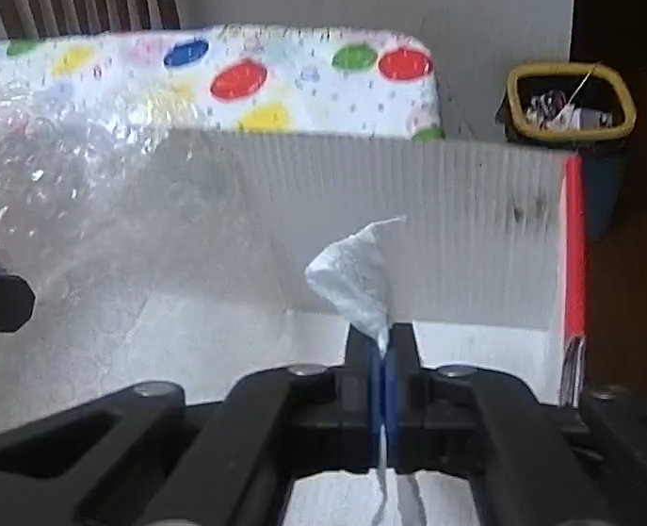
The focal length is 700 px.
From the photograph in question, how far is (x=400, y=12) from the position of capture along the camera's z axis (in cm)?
126.3

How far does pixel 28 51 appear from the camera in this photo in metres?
0.607

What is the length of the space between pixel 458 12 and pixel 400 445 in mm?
1277

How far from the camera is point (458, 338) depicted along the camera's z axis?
329 millimetres

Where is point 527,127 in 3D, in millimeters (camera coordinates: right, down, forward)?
(362, -236, 1192)

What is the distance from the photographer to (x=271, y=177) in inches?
11.78

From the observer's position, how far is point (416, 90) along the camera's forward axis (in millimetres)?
482

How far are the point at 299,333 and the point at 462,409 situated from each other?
0.762ft

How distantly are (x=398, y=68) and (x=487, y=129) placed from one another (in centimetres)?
98.9

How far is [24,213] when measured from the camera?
0.215 meters

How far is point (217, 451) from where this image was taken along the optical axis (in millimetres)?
77

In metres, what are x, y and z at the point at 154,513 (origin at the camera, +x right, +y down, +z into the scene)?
(-0.016, 0.024, 0.064)

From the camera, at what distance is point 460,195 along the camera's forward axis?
280 mm

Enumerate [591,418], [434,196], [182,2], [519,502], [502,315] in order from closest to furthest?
[519,502] → [591,418] → [434,196] → [502,315] → [182,2]

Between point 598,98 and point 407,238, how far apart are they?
1.112 metres

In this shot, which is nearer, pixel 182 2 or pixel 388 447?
pixel 388 447

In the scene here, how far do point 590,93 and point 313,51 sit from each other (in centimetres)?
91.3

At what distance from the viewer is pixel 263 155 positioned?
29.2 centimetres

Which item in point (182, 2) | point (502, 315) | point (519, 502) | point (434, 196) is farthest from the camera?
point (182, 2)

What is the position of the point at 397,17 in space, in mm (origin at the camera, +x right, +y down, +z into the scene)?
(138, -463, 1268)

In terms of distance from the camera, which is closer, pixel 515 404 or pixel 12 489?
pixel 12 489
